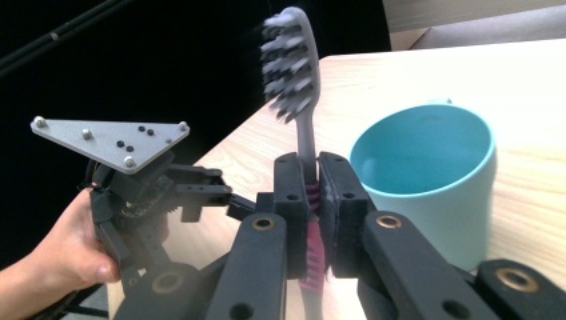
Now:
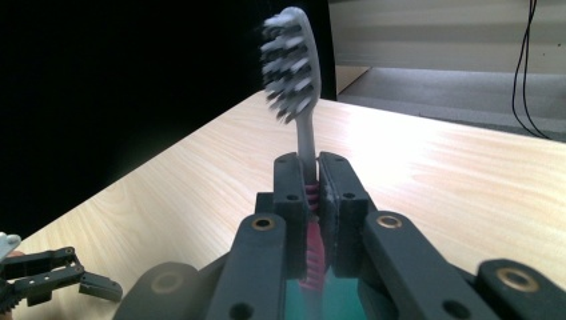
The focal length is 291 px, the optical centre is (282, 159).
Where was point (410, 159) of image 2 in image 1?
[476, 80]
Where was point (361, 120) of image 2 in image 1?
[423, 60]
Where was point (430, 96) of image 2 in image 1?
hidden
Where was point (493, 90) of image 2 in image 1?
out of view
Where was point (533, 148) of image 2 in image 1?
out of view
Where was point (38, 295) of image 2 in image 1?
[192, 207]
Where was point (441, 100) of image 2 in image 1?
hidden
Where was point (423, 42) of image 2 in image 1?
out of view
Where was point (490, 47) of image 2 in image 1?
out of view
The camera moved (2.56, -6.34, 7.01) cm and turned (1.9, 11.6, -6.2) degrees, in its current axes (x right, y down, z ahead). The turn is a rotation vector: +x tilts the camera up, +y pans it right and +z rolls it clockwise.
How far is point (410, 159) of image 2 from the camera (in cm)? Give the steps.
In image 1: (476, 80)
Lens distortion: small
Corrected for the turn = (476, 80) rotated by (-1.9, -11.6, 6.2) degrees = (405, 114)
Disparity in y = 114 - 159 = -45 px
Pixels from centre = 114 - 159 = -45 px
Depth = (focal length * move down - pixels from centre * move ahead) / disparity = (291 * (-6.34) - (-45) * 7.01) / (-45) = (-1844.94 - (-315.45)) / (-45) = -1529.49 / (-45) = 34.0 cm
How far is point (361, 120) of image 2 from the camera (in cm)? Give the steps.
In image 1: (423, 60)
Lens distortion: small
Corrected for the turn = (423, 60) rotated by (-1.9, -11.6, 6.2) degrees = (363, 89)
Disparity in y = 89 - 120 = -31 px
Pixels from centre = 89 - 159 = -70 px
Depth = (focal length * move down - pixels from centre * move ahead) / disparity = (291 * (-6.34) - (-70) * 7.01) / (-31) = (-1844.94 - (-490.7)) / (-31) = -1354.24 / (-31) = 43.7 cm
